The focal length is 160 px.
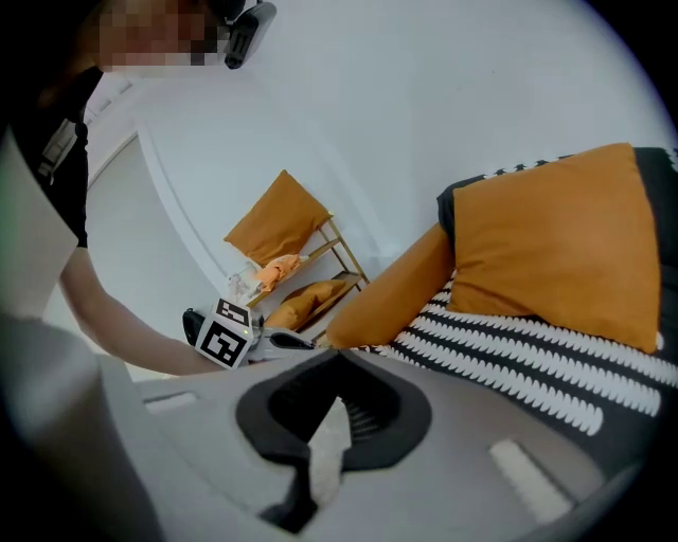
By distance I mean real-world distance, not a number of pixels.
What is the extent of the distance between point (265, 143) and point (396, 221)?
0.99 metres

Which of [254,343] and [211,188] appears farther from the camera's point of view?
[211,188]

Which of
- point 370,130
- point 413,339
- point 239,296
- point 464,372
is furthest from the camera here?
point 239,296

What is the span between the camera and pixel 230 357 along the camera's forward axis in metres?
0.17

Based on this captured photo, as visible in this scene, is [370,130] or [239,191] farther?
[239,191]

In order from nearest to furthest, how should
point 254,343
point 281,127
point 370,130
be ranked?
point 254,343 < point 370,130 < point 281,127

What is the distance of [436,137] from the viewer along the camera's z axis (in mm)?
429

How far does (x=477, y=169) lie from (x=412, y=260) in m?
0.41

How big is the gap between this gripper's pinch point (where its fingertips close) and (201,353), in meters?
0.20

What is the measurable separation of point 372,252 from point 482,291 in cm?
87.3

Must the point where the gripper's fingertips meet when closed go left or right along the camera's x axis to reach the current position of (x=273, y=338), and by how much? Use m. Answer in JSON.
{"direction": "left", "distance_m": 0.110}

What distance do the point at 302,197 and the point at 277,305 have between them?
27.38 inches

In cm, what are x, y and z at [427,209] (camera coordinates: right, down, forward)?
(40.3, -28.2, 66.5)

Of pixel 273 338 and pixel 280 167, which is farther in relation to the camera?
pixel 280 167

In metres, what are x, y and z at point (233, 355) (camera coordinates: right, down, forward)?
(-0.143, 0.114, 0.174)

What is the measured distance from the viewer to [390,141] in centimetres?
57.7

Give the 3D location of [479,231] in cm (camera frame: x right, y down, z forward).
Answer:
(34.6, -9.6, 32.0)

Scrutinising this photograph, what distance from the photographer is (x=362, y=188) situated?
35.49 inches

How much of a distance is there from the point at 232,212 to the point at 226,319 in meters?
0.93

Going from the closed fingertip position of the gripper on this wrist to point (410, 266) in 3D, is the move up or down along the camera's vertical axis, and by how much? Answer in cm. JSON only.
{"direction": "up", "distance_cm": 6.3}

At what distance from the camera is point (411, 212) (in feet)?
2.45

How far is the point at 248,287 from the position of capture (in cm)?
81.1

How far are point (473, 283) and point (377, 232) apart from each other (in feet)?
2.48

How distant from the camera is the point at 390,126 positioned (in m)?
0.53

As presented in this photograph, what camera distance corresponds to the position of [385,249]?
3.481 feet

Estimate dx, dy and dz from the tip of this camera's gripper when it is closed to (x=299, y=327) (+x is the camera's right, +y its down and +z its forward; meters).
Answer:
(-0.194, 0.227, 0.622)

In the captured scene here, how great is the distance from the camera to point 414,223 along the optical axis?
77.7cm
